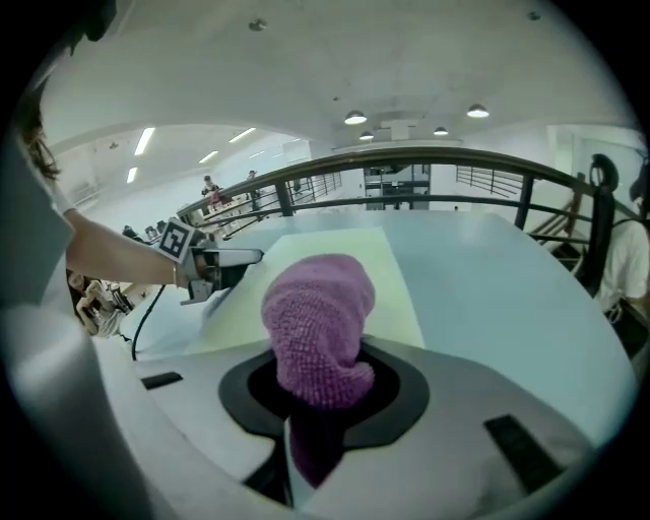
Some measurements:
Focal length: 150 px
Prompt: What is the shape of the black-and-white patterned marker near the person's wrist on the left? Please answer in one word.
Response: Square

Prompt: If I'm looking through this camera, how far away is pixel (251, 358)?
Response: 0.064 metres

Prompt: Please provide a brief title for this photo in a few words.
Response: Purple Cloth at a Robot Gripper

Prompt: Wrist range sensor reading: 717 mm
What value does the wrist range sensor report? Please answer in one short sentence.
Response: The wrist range sensor reports 717 mm.

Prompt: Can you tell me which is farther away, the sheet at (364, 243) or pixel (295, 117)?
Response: pixel (295, 117)

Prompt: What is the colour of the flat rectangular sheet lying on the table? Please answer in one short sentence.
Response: The sheet is pale yellow-green.

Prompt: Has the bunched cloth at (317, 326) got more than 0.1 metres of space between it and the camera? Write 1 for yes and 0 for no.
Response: 0

